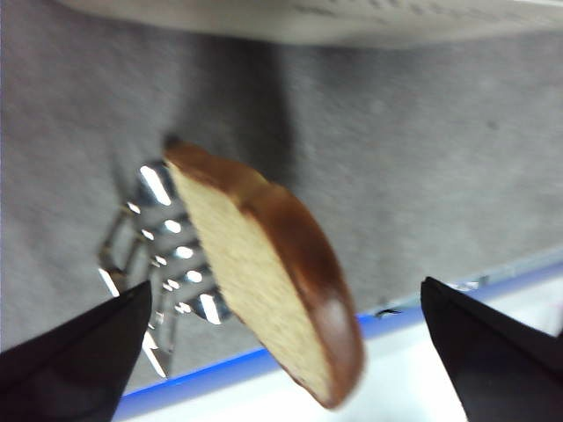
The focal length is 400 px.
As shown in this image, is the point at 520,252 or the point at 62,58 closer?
the point at 62,58

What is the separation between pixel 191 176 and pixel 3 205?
115 mm

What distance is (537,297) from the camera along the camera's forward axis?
0.383m

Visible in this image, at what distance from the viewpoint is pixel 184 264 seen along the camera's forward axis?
0.873ft

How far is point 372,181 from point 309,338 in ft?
0.550

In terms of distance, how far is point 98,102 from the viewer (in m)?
0.223

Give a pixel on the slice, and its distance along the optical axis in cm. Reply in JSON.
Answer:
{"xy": [265, 273], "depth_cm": 15.8}

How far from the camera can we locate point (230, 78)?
0.788 ft

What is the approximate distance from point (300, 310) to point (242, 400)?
0.694 ft

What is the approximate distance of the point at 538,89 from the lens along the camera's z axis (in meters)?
0.312

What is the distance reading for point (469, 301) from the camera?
0.110 meters

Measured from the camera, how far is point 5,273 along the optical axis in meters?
0.235

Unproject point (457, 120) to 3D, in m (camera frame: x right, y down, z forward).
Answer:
(0.126, -0.067, 0.297)

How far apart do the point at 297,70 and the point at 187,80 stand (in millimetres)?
68

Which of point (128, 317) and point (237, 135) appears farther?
point (237, 135)

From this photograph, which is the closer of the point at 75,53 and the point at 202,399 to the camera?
the point at 75,53

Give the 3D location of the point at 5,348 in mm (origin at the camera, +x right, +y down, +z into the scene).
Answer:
(-176, 85, 248)

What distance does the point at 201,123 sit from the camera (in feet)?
0.796
